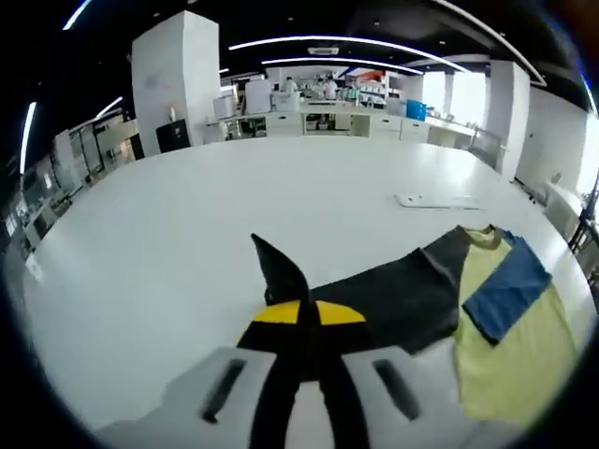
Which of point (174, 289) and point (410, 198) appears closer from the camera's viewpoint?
point (174, 289)

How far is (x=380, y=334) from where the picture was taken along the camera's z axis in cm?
17.4

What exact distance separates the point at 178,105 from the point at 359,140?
2.263m

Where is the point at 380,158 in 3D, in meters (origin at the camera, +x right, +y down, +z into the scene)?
(0.251, -0.214, 0.625)

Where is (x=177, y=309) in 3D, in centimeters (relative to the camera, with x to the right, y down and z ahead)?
(-16.9, 11.4, 19.7)

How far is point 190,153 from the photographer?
804mm

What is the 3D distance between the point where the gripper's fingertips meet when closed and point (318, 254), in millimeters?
157

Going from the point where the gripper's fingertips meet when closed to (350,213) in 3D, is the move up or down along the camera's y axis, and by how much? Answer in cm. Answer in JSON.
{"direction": "up", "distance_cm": 6.4}

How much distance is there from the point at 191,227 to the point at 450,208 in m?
0.562

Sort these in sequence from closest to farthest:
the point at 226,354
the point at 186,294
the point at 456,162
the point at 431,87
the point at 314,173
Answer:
the point at 226,354
the point at 186,294
the point at 314,173
the point at 456,162
the point at 431,87

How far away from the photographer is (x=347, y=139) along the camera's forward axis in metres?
0.825

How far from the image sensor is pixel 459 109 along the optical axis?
336.1 cm

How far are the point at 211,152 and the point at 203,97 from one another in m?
2.082

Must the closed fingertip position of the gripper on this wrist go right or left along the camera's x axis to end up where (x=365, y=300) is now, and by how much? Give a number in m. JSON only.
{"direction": "right", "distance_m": 0.070}

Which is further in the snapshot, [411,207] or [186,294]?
[411,207]

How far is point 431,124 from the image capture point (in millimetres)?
1910

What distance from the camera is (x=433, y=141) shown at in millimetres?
2404

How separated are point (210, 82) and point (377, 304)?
3199mm

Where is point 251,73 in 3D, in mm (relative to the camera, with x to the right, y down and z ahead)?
(-1587, -4170, 4284)

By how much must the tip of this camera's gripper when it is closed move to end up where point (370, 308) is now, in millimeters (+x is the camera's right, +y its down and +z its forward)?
(74, 49, 77)

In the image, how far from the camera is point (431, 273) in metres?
0.232

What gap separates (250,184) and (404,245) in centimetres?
37.2

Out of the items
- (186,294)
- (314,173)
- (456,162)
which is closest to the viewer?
(186,294)

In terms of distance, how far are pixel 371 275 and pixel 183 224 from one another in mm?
354

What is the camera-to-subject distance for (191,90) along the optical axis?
1.740 metres

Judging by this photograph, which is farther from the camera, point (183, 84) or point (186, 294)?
point (183, 84)

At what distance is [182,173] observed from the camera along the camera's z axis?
23.14 inches
